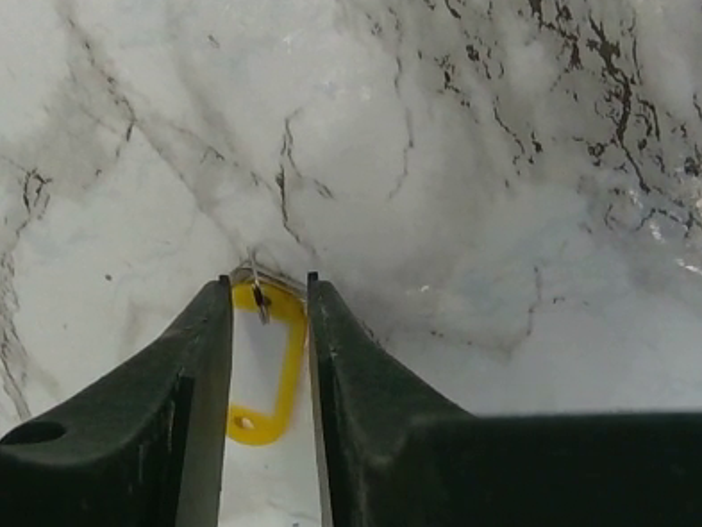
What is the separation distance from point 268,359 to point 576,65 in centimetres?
9.9

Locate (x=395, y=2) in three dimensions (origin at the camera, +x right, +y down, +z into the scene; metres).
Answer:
(0.008, -0.050, 0.130)

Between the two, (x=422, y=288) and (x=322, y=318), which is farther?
(x=422, y=288)

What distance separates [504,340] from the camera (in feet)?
0.52

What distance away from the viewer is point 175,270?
172 millimetres

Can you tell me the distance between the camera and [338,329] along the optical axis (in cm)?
11.6

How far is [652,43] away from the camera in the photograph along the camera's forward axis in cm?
12.3

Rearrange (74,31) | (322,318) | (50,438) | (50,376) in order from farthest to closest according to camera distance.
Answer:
(50,376)
(74,31)
(322,318)
(50,438)

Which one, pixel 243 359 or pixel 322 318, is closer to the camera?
pixel 322 318

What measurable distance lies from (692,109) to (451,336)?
0.220 ft

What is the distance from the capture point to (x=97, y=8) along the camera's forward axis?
146 mm

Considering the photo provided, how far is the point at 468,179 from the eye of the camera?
143mm

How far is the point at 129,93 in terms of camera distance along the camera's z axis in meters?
0.15

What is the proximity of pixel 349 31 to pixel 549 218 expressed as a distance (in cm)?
5.4

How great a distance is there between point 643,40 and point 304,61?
6.3 centimetres

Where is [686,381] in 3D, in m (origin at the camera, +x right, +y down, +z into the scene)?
(0.068, 0.024, 0.151)

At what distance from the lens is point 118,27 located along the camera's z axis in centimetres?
14.7

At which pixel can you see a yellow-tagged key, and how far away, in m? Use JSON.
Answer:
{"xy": [265, 377], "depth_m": 0.180}
